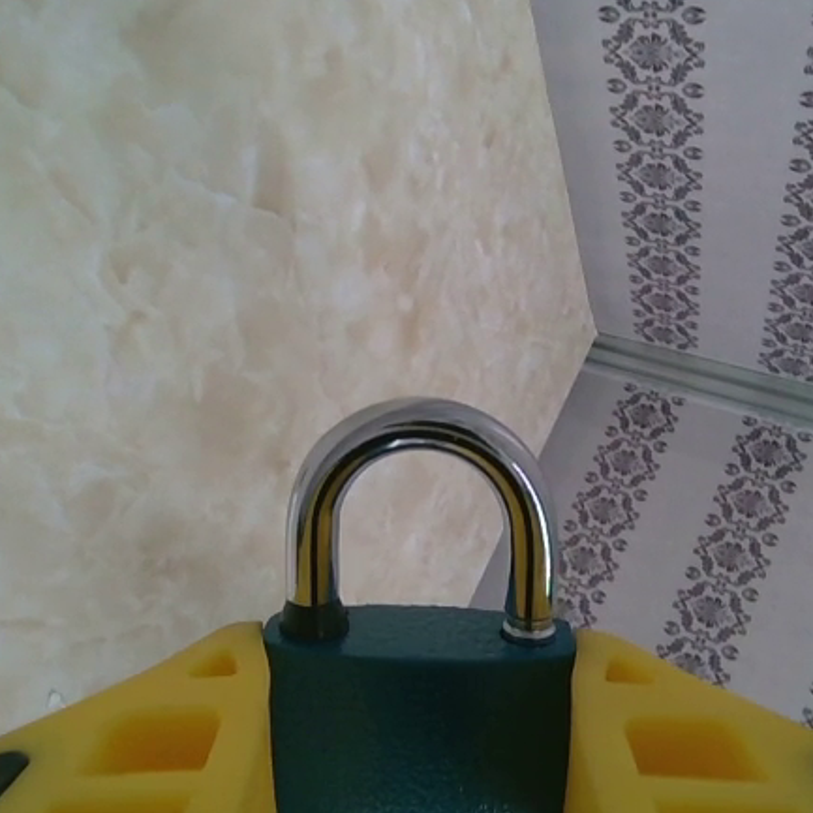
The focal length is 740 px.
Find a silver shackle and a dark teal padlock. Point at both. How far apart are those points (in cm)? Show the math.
Silver shackle: at (415, 423), depth ≈ 8.2 cm
Dark teal padlock: at (419, 718), depth ≈ 8.0 cm
Difference across the image ≈ 3.2 cm
Depth difference = 8.2 - 8.0 = 0.2 cm
Straight-line distance = √(difference across the image² + depth difference²) = √(3.2² + 0.2²) = 3.2 cm
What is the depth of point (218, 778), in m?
0.061
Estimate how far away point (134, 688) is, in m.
0.075
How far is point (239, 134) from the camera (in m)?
0.309
